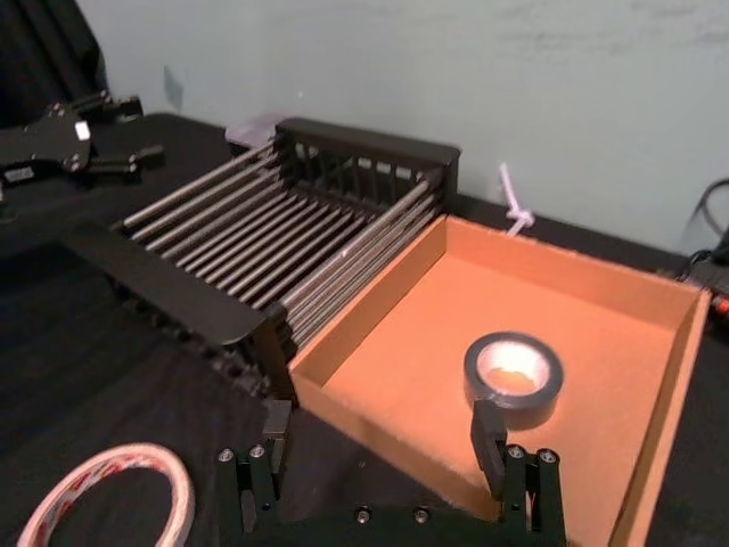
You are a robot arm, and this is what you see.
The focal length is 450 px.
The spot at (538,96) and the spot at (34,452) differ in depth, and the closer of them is the spot at (34,452).
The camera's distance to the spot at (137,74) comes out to 84.3 centimeters.
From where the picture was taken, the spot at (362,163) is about 45.6 centimeters away.
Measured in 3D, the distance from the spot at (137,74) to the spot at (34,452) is 77.3 centimeters.
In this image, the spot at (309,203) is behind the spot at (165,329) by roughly 11.7 centimeters.
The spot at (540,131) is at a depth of 41.2 centimeters.
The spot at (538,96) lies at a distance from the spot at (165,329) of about 38.0 centimeters.
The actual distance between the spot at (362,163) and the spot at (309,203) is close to 7.6 centimeters.
